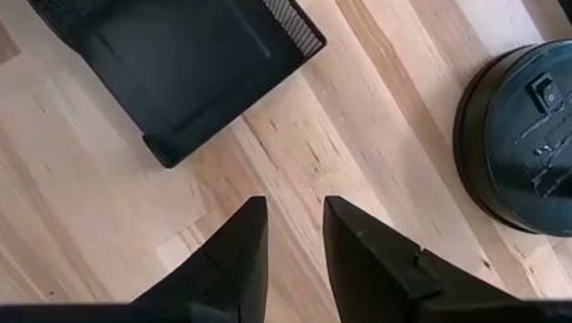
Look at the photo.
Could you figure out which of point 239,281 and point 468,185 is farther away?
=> Point 468,185
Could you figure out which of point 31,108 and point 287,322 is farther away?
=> Point 287,322
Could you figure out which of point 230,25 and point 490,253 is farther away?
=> Point 490,253
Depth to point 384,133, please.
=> 0.276m
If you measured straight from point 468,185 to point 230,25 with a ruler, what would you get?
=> 0.184m
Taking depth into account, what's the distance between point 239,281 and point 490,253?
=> 0.279m
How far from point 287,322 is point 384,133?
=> 0.135m
